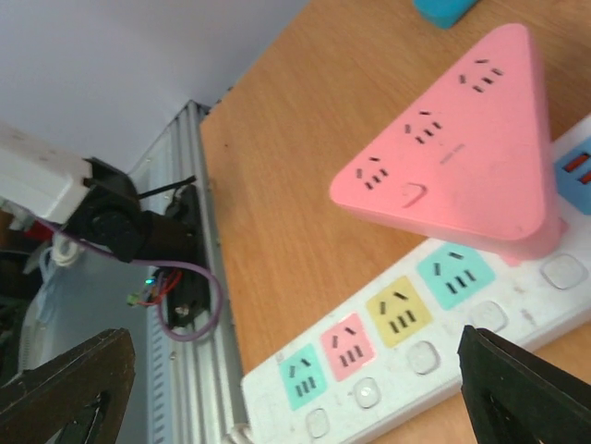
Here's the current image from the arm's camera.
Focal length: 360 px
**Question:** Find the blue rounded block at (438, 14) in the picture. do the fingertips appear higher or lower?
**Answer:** Lower.

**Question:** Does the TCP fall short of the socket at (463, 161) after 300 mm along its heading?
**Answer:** No.

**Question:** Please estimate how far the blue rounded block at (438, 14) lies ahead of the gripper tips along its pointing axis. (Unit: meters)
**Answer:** 0.286 m.

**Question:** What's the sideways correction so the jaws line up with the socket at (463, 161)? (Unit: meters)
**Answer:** 0.091 m right.

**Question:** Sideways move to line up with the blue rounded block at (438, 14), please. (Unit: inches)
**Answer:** 4.8 in right.

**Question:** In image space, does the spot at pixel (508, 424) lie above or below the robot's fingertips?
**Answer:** Below.

